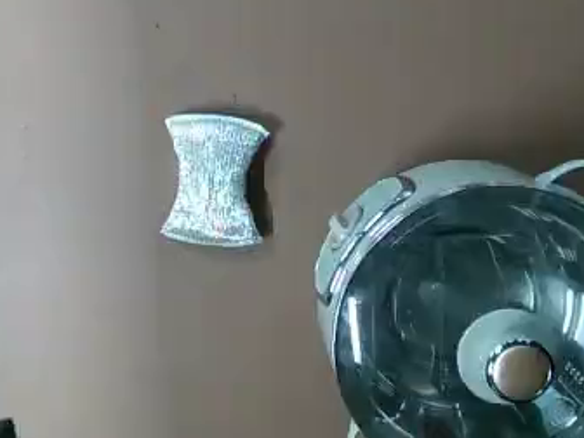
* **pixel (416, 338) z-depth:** 623 mm
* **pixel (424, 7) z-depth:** 592 mm
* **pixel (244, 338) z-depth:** 647 mm
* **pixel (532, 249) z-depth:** 582 mm
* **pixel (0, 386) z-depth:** 654 mm
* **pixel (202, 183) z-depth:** 607 mm
